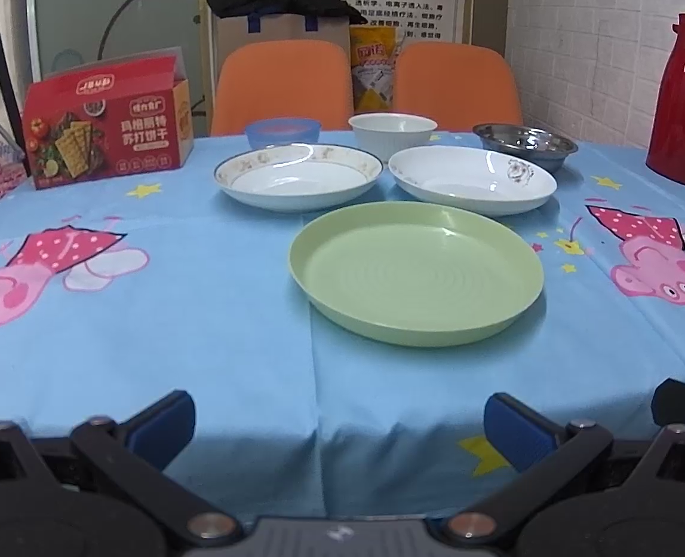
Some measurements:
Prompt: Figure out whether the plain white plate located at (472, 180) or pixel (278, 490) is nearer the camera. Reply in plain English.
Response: Of the two, pixel (278, 490) and the plain white plate located at (472, 180), the one nearest the camera is pixel (278, 490).

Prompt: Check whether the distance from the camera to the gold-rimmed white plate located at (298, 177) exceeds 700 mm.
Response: No

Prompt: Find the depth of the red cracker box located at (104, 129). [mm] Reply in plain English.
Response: The z-distance from the camera to the red cracker box located at (104, 129) is 505 mm.

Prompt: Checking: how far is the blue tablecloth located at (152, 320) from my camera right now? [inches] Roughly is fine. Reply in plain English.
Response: The distance from the camera to the blue tablecloth located at (152, 320) is 11 in.

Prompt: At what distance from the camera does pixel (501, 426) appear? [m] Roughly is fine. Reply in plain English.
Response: Along the camera's viewing axis, pixel (501, 426) is 0.13 m out.

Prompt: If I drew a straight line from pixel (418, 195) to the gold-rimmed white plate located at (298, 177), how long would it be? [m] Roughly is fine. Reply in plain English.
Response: The estimated distance from the gold-rimmed white plate located at (298, 177) to pixel (418, 195) is 0.15 m.

